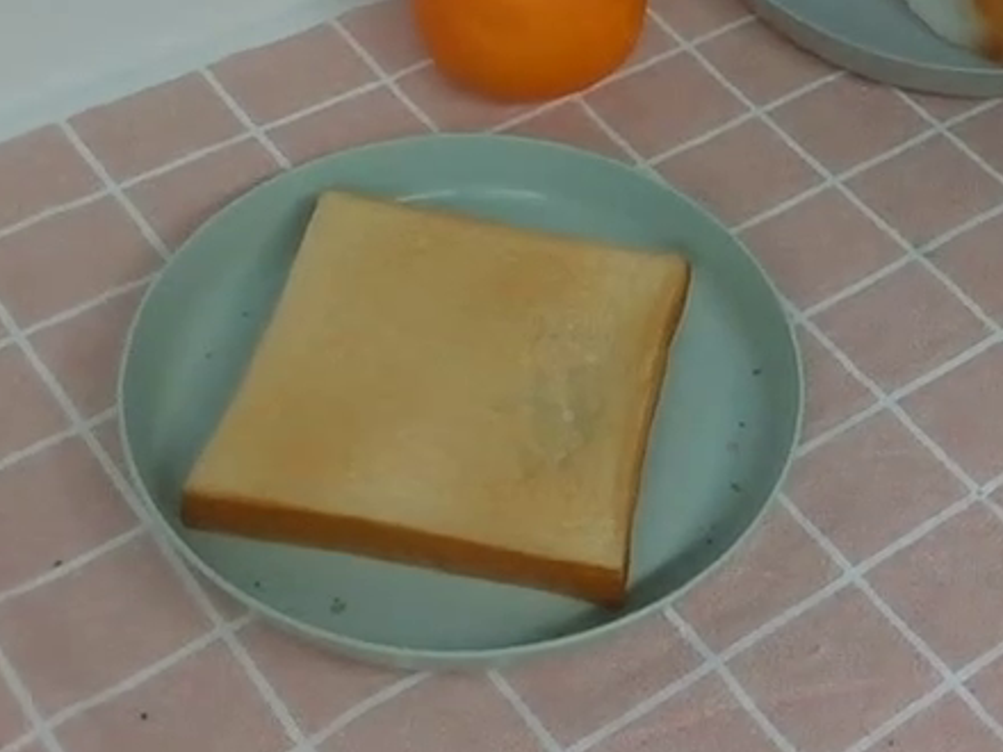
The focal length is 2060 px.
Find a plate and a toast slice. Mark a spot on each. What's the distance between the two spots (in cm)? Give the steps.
Plate: at (388, 611), depth ~ 53.6 cm
Toast slice: at (429, 440), depth ~ 54.8 cm
Offset in the image plane ~ 4.3 cm
Depth offset = 54.8 - 53.6 = 1.2 cm
Total distance = sqrt(offset in the image plane**2 + depth offset**2) = sqrt(4.3**2 + 1.2**2) = 4.5 cm
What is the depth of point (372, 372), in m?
0.561
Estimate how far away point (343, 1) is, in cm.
71.9
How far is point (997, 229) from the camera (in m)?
0.669
